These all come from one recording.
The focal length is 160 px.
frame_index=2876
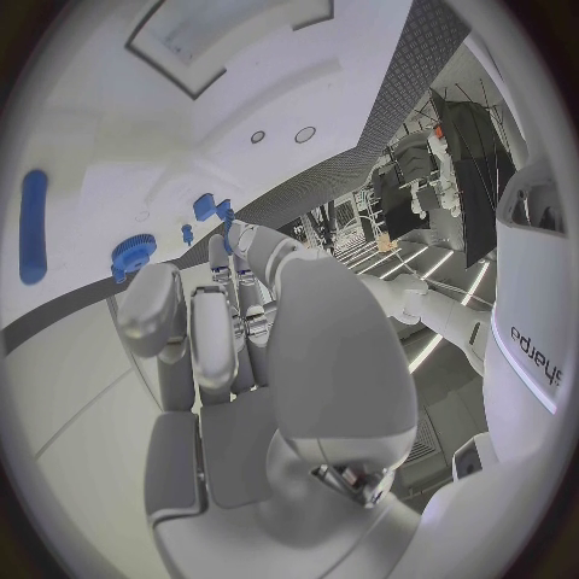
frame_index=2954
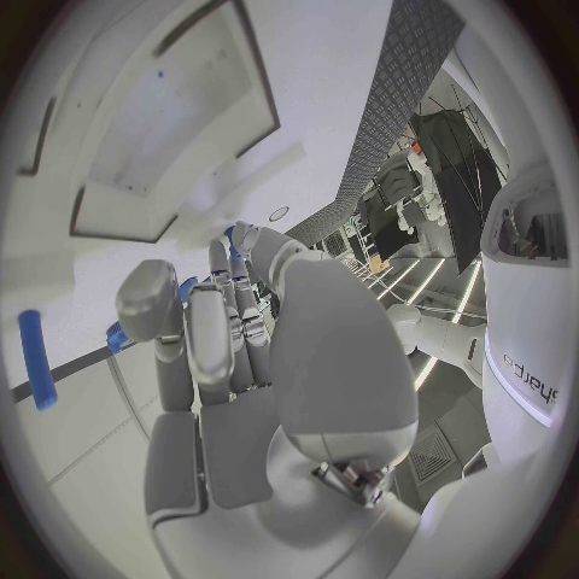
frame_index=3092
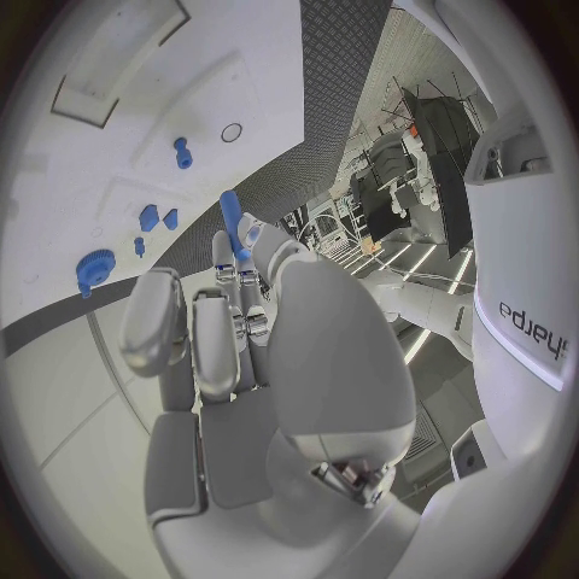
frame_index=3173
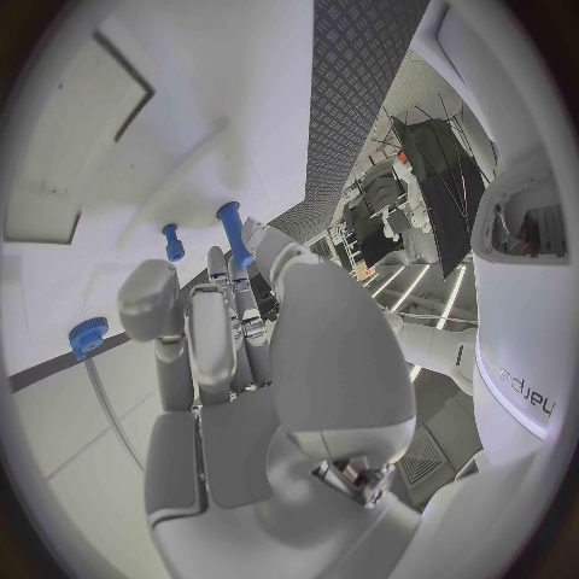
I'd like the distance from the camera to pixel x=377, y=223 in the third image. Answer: 2.775 metres
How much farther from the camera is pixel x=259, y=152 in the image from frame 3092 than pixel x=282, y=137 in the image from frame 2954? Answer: 0.112 metres
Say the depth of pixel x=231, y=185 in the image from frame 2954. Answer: 0.083 metres
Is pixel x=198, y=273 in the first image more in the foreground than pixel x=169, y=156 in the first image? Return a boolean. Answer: false
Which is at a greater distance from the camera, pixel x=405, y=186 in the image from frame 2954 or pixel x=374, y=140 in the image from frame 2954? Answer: pixel x=405, y=186 in the image from frame 2954
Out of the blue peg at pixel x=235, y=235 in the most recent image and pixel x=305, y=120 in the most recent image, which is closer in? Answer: pixel x=305, y=120 in the most recent image
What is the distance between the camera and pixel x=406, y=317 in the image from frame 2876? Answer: 0.393 metres
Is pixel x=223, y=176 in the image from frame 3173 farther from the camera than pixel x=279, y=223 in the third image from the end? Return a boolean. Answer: false
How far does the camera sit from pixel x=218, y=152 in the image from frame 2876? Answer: 0.107 metres
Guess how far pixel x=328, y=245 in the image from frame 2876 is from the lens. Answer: 0.727 metres
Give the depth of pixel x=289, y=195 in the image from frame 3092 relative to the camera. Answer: 0.421 metres
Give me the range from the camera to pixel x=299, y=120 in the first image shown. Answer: 0.110 metres
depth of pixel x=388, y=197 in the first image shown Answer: 2.405 metres
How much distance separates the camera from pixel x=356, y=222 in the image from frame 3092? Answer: 3.117 metres
